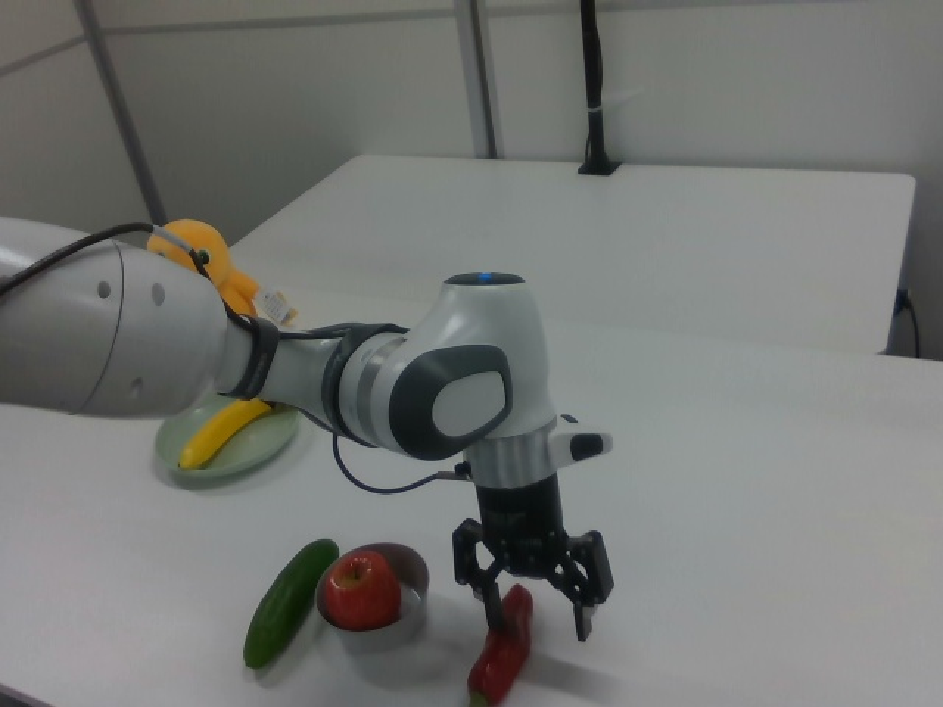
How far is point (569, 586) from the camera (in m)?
0.798
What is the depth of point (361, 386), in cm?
69.0
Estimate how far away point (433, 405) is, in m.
0.663
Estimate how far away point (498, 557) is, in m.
0.815
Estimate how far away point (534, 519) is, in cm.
77.3
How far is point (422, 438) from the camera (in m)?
0.670
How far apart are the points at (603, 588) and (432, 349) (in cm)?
27.8
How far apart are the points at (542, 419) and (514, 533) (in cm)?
10.6
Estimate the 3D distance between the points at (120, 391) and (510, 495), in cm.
36.0
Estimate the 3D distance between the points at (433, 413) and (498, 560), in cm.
21.6
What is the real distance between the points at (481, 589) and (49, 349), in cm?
48.6
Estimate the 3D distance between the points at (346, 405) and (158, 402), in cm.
19.3
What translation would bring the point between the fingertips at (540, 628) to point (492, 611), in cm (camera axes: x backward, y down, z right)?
-0.9, -1.3, -4.4
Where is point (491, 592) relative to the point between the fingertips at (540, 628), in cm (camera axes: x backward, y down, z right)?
-0.7, -3.2, -4.6
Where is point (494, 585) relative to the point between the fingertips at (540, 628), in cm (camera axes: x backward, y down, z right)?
-1.4, -3.7, -4.3
